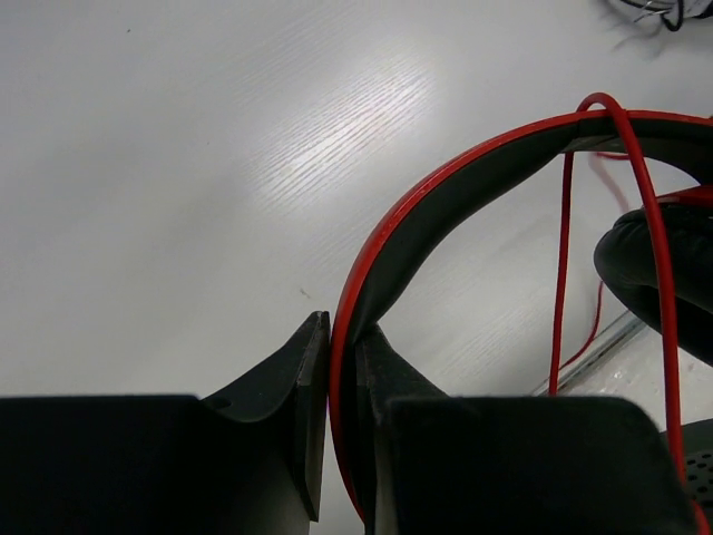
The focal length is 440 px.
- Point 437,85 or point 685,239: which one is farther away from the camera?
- Point 437,85.
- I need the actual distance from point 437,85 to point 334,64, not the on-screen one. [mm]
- 92 mm.
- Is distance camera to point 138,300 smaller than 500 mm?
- Yes.
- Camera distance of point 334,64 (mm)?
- 377 mm.
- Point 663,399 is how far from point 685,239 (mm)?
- 325 mm.
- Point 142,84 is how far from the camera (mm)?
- 360 mm.
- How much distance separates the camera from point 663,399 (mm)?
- 384 mm.
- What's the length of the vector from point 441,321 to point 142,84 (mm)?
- 321 mm.
